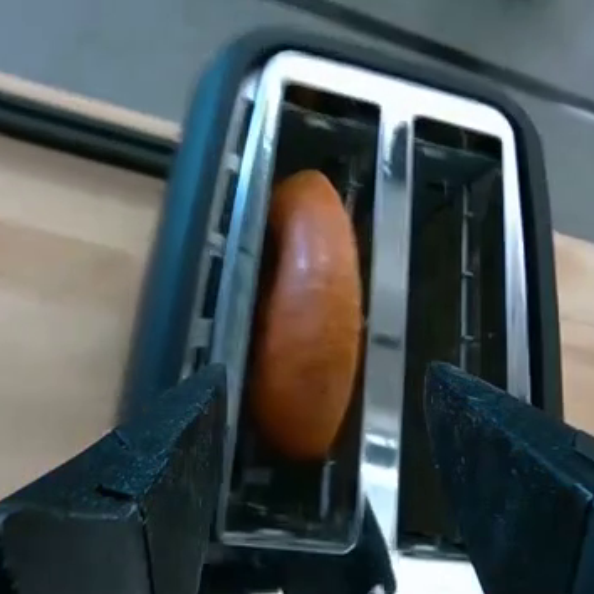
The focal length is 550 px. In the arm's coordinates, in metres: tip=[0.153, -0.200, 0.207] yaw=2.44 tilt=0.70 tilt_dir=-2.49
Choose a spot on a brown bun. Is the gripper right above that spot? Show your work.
Brown bun: pixel (307, 311)
Where the gripper would land: (303, 416)
Gap right in the picture ~ 0.001 m
Gap up in the picture ~ 0.028 m
Picture right, in the arm's axes = (cos(yaw), sin(yaw)) = (cos(2.44), sin(2.44)) = (-0.764, 0.645)
Picture up, in the arm's axes = (-sin(yaw), cos(yaw)) = (-0.645, -0.764)
Move = gap right * picture right + gap up * picture up = 0.001 * (-0.764, 0.645) + 0.028 * (-0.645, -0.764) = (-0.019, -0.021) m
Target = tip + move = (0.153, -0.200) + (-0.019, -0.021) = (0.134, -0.221) m
Length of the move = sqrt((-0.019)**2 + (-0.021)**2) = 0.028 m
Lined up (within 0.02 m)? 0.028 >= 0.02, so no
